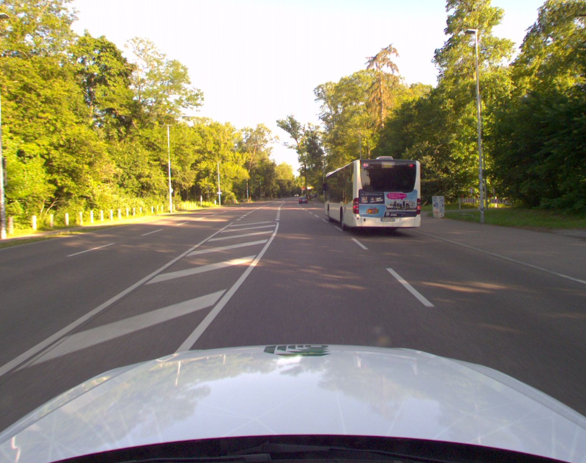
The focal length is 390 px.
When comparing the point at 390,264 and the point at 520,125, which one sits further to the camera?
the point at 520,125

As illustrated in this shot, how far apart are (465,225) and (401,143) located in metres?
35.0

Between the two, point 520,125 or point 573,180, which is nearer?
point 573,180

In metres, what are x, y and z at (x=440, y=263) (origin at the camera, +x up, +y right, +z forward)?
(-0.68, 3.27, 8.86)

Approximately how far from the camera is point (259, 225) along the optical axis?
21.0 m

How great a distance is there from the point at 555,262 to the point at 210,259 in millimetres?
7846

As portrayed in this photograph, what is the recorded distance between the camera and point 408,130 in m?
54.2

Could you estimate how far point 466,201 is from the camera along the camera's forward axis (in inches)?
1513

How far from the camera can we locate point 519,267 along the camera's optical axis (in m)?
8.23

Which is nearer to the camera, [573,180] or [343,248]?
[343,248]

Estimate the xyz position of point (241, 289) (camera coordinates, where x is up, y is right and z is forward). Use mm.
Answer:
(-926, -852, 6538)

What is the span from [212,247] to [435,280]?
6.96 meters

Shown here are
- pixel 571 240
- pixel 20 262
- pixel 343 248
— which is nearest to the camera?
pixel 20 262

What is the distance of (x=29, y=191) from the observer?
823 inches

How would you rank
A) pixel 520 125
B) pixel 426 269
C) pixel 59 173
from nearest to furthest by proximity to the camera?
pixel 426 269
pixel 520 125
pixel 59 173

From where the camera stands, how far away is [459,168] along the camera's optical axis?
39.3m

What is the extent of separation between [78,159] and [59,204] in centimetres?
680

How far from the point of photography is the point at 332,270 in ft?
26.5

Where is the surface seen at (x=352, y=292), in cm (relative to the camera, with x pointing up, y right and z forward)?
(-94, 94, 632)

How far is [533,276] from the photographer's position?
24.3 ft

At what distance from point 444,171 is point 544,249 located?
3770cm

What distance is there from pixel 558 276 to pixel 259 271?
560 cm

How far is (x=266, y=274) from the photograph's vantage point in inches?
304
